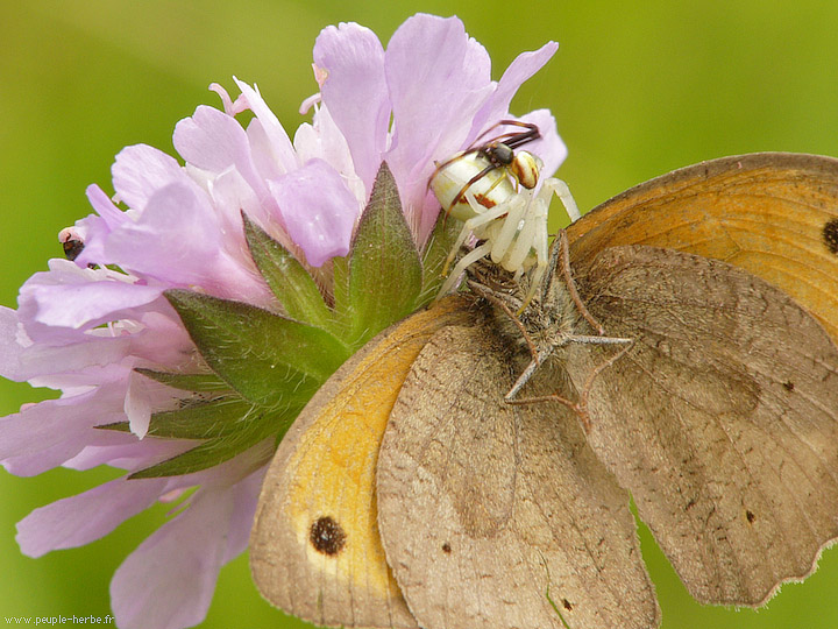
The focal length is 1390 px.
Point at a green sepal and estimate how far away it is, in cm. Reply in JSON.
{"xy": [382, 262], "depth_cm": 7.8}
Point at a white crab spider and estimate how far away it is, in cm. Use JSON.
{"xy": [501, 212], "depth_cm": 7.8}
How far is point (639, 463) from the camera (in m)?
0.078
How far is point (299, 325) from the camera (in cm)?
7.7
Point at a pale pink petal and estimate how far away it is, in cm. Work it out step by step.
Location: (431, 105)
Endpoints: (419, 240), (445, 19)
Span in the image = √((445 − 419)² + (240 − 19)²) = 223 px
Real span ≈ 1.3 cm
Distance = focal length × real span ÷ span in the image = 1390 × 1.3 ÷ 223 = 8.1 cm
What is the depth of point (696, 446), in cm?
7.8
